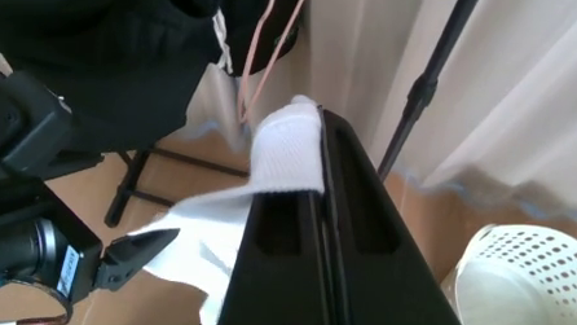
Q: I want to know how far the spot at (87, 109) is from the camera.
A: Approximately 23.1 inches.
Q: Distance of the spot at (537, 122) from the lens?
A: Approximately 37.4 inches.
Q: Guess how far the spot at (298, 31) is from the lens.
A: Approximately 34.2 inches.
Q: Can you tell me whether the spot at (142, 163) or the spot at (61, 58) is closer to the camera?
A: The spot at (61, 58).
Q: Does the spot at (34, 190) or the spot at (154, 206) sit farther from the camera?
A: The spot at (154, 206).
